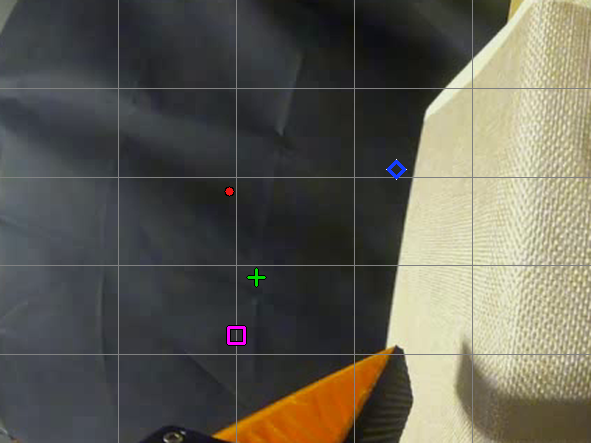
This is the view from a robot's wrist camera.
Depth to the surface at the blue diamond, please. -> Around 1018 mm.
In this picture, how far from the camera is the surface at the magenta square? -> Around 1077 mm.
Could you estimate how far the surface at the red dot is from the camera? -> Around 1064 mm.
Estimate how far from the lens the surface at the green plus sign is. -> Around 1068 mm.
